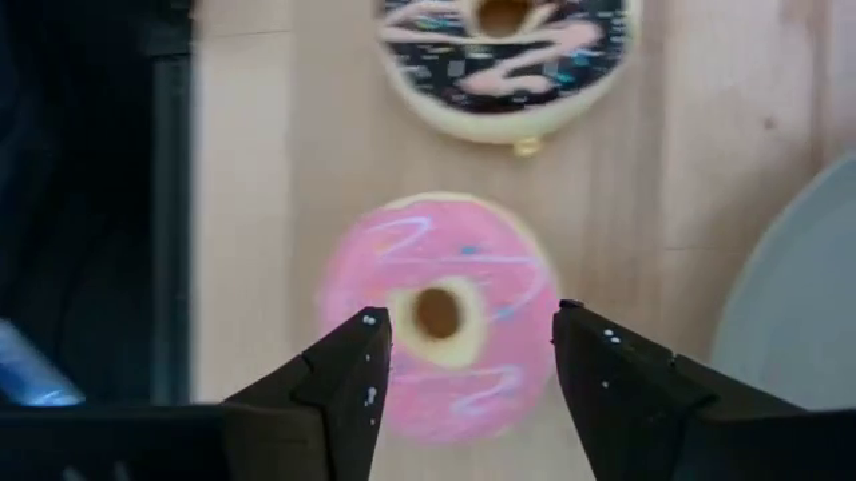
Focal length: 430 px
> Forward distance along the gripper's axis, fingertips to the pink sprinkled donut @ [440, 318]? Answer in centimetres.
2.6 centimetres
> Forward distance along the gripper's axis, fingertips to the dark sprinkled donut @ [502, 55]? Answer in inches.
1.7 inches
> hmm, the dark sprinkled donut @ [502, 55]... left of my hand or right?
right
